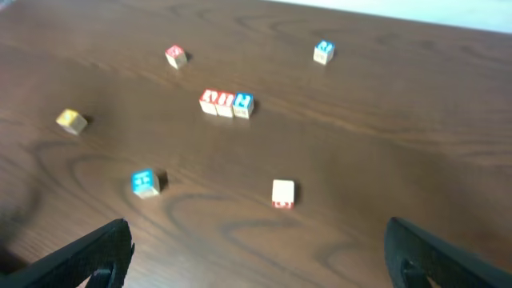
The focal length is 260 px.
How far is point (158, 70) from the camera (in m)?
0.56
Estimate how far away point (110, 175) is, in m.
0.44
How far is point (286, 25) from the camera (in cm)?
61.0
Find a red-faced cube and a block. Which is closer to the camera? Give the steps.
Red-faced cube: at (174, 53), depth ≈ 54.0 cm
Block: at (72, 121), depth ≈ 47.0 cm
Compare the depths: 47.0 < 54.0
Closer to the camera: block
